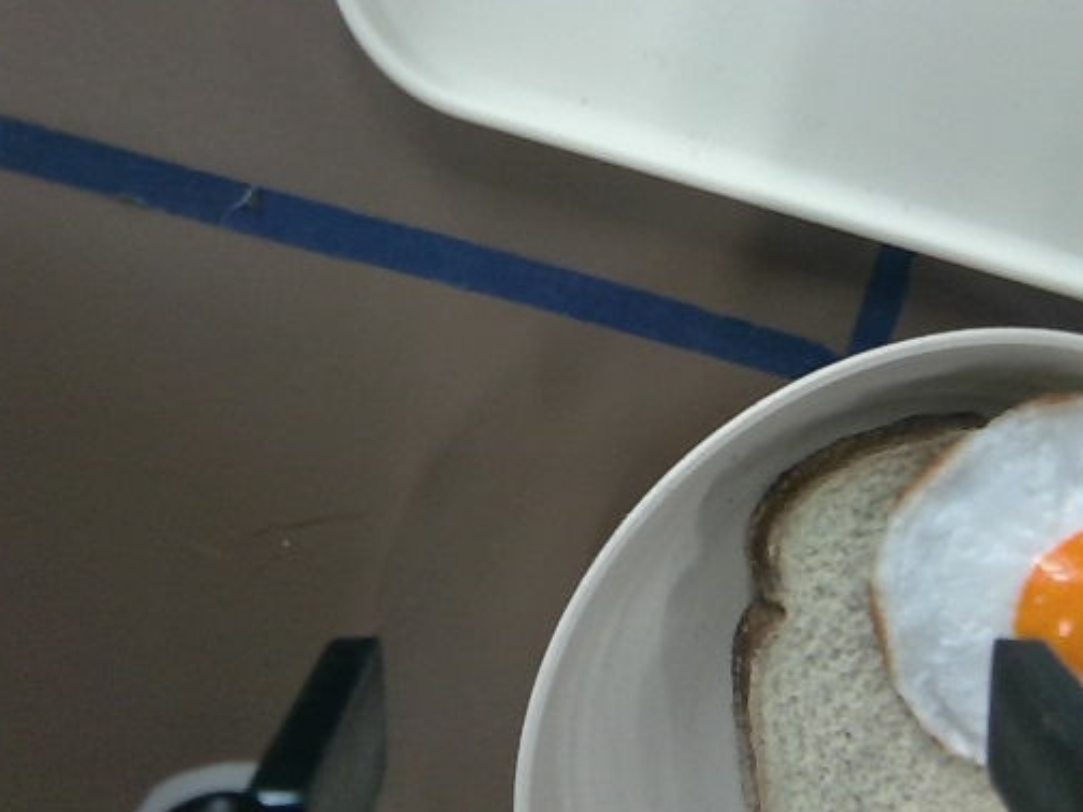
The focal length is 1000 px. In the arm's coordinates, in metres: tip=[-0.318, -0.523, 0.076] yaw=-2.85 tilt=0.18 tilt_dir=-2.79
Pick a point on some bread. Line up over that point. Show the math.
Bread: at (832, 744)
Going straight down, the gripper lands at: (623, 564)
Offset right in the image ≈ 0.048 m
Offset up in the image ≈ -0.048 m
Image right, in the arm's axes = (cos(yaw), sin(yaw)) = (cos(-2.85), sin(-2.85)) = (-0.958, -0.287)
Image up, in the arm's axes = (-sin(yaw), cos(yaw)) = (0.287, -0.958)
Move = offset right · image right + offset up · image up = 0.048 · (-0.958, -0.287) + (-0.048) · (0.287, -0.958) = (-0.060, 0.032) m
New position = tip + move = (-0.318, -0.523) + (-0.060, 0.032) = (-0.378, -0.491) m
Distance to move = √((-0.060)² + 0.032²) = 0.068 m
Lined up already (within 0.02 m)? 0.068 ≥ 0.02, so no
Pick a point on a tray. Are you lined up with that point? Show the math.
Tray: at (955, 24)
Going straight down, the gripper lands at: (623, 564)
Offset right in the image ≈ 0.080 m
Offset up in the image ≈ 0.112 m
Image right, in the arm's axes = (cos(yaw), sin(yaw)) = (cos(-2.85), sin(-2.85)) = (-0.958, -0.287)
Image up, in the arm's axes = (-sin(yaw), cos(yaw)) = (0.287, -0.958)
Move = offset right · image right + offset up · image up = 0.080 · (-0.958, -0.287) + 0.112 · (0.287, -0.958) = (-0.044, -0.130) m
New position = tip + move = (-0.318, -0.523) + (-0.044, -0.130) = (-0.362, -0.653) m
Distance to move = √((-0.044)² + (-0.130)²) = 0.137 m
Lined up (within 0.02 m)? 0.137 ≥ 0.02, so no
